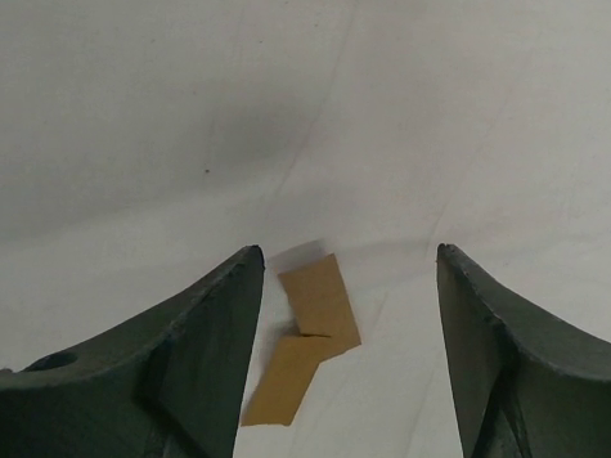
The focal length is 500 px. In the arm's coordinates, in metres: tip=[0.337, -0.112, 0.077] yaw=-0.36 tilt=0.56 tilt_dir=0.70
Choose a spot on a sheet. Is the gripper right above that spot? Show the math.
Sheet: at (374, 58)
Where the gripper would land: (311, 177)
Error right in the image ≈ 0.027 m
Error up in the image ≈ 0.047 m
Image right, in the arm's axes = (cos(yaw), sin(yaw)) = (cos(-0.36), sin(-0.36)) = (0.936, -0.352)
Image up, in the arm's axes = (-sin(yaw), cos(yaw)) = (0.352, 0.936)
Move = error right × image right + error up × image up = 0.027 × (0.936, -0.352) + 0.047 × (0.352, 0.936) = (0.042, 0.034) m
Target = tip + move = (0.337, -0.112) + (0.042, 0.034) = (0.379, -0.078) m
Length of the move = √(0.042² + 0.034²) = 0.054 m
Lined up (within 0.02 m)? 0.054 ≥ 0.02, so no
